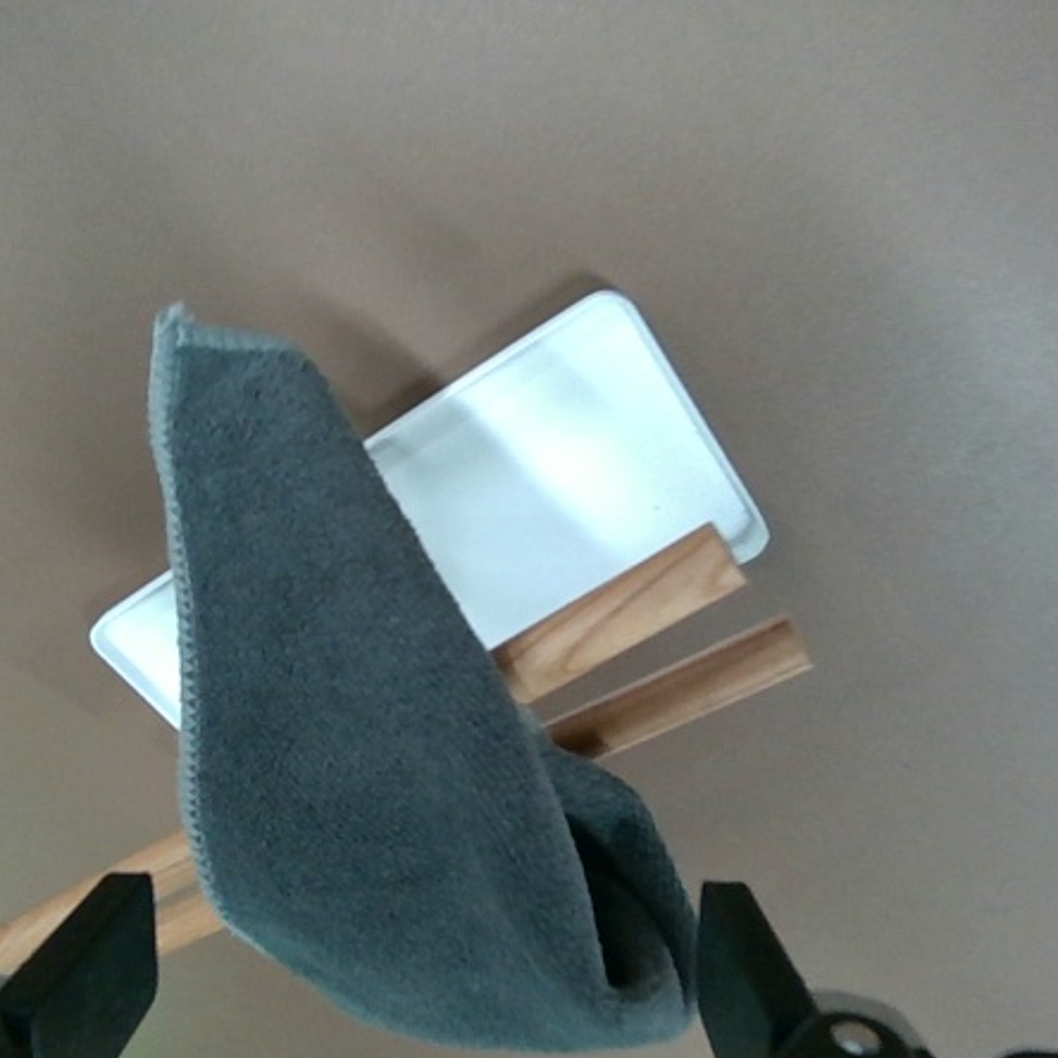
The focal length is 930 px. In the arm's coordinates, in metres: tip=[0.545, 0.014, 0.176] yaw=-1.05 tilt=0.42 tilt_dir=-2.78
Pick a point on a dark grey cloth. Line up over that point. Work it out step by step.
Dark grey cloth: pixel (396, 835)
Going straight down, the gripper lands at: (447, 796)
Gap right in the image ≈ -0.011 m
Gap up in the image ≈ -0.007 m
Image right, in the arm's axes = (cos(yaw), sin(yaw)) = (cos(-1.05), sin(-1.05)) = (0.498, -0.867)
Image up, in the arm's axes = (-sin(yaw), cos(yaw)) = (0.867, 0.498)
Move = gap right * image right + gap up * image up = -0.011 * (0.498, -0.867) + (-0.007) * (0.867, 0.498) = (-0.012, 0.006) m
Target = tip + move = (0.545, 0.014) + (-0.012, 0.006) = (0.533, 0.020) m
Distance to move = sqrt((-0.012)^2 + 0.006^2) = 0.013 m
Lined up before the move (within 0.02 m)? 0.013 < 0.02, so yes
